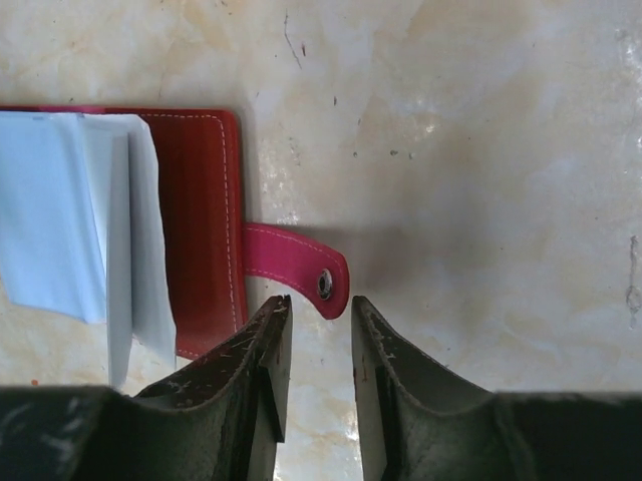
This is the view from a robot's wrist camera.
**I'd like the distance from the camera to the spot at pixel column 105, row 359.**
9.1 in.

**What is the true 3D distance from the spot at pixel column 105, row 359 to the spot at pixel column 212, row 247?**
4.5 in.

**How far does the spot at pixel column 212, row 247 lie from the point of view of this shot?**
6.6 in.

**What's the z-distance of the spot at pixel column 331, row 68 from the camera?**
5.3 in.

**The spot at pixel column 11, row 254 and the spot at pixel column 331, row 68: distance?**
7.2 in.

